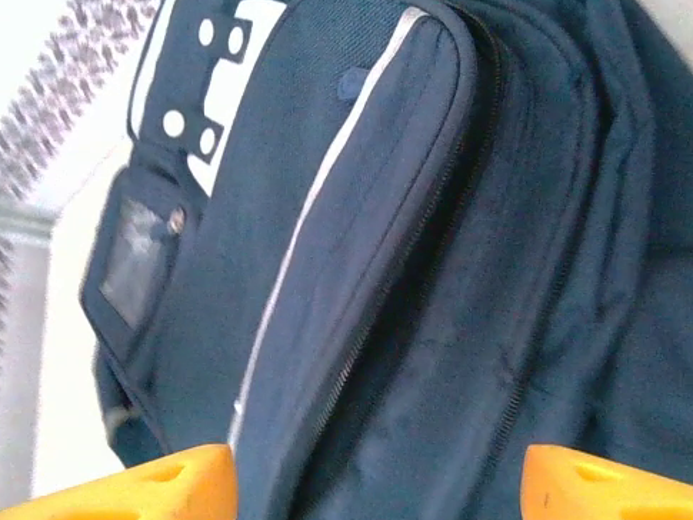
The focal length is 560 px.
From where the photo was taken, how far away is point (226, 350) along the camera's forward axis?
0.898ft

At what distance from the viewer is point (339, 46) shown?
0.231 metres

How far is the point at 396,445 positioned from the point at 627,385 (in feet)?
0.269

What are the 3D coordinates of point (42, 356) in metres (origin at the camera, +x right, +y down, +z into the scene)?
(-0.417, 0.133, 0.789)

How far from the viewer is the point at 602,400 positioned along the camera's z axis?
169 mm

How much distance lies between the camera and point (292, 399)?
19.5cm

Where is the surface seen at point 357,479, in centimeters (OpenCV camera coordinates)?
(0.4, 8.3, 21.1)

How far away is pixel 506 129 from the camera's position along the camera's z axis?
0.181 metres

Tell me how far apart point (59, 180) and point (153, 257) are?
49.8 cm

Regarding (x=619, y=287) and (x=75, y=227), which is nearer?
(x=619, y=287)

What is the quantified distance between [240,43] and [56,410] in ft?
1.753

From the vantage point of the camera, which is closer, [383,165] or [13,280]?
[383,165]

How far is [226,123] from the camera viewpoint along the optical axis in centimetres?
32.3

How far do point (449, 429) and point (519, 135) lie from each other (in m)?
0.099

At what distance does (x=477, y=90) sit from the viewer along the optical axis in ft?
0.596

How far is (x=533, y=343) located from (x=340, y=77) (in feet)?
0.418

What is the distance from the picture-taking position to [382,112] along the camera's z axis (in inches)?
7.85

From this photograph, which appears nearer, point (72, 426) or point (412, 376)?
point (412, 376)

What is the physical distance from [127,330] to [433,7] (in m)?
0.293

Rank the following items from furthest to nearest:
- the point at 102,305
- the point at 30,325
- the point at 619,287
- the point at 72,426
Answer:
the point at 30,325
the point at 72,426
the point at 102,305
the point at 619,287

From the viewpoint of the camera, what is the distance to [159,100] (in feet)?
1.271

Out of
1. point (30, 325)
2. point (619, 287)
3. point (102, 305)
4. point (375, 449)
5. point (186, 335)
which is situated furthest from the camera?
point (30, 325)

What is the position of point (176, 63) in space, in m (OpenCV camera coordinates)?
(-0.112, -0.129, 0.375)
